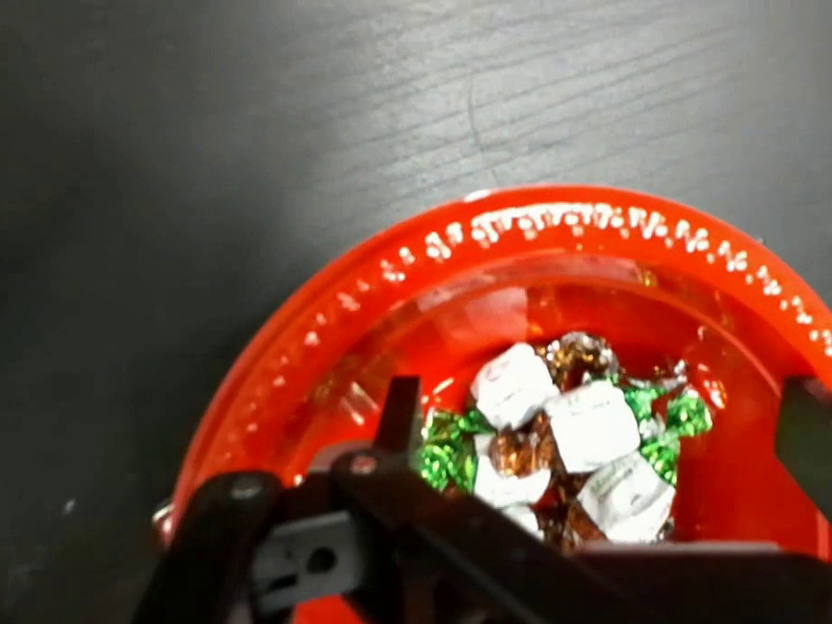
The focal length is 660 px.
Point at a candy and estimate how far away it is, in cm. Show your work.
Position in the image: (514, 387)
Endpoints: (481, 411), (544, 365)
Apparent size = √((544 − 481)² + (411 − 365)²) = 78 px
Real size ≈ 2.2 cm
Distance = focal length × real size / apparent size = 660 × 2.2 / 78 = 18.6 cm
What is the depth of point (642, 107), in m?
0.207
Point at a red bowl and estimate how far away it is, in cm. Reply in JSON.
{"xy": [537, 261], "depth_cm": 14.6}
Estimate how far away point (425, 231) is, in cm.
13.9
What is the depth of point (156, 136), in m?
0.180
